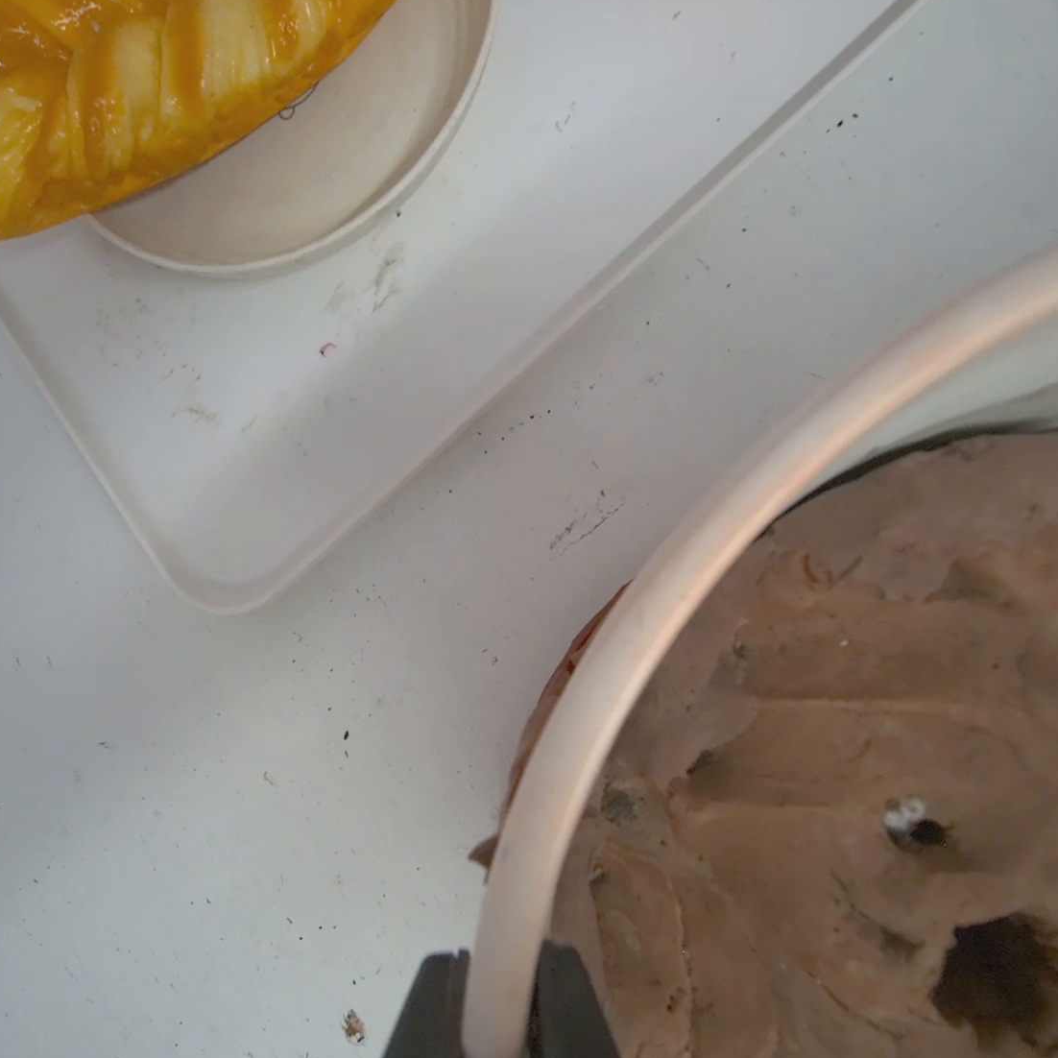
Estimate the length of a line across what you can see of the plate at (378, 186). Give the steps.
True size ≈ 13.5 cm
Edges: (171, 258), (485, 31)
Apparent size = √((485 − 171)² + (258 − 31)²) = 387 px
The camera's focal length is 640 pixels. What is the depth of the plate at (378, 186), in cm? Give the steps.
Depth = focal length × true size / apparent size = 640 × 13.5 / 387 = 22.3 cm
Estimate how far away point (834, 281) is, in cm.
20.7
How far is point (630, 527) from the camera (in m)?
0.211
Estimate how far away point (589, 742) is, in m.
0.077
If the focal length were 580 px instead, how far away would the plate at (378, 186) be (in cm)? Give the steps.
Depth = focal length × true size / apparent size = 580 × 13.5 / 387 = 20.2 cm
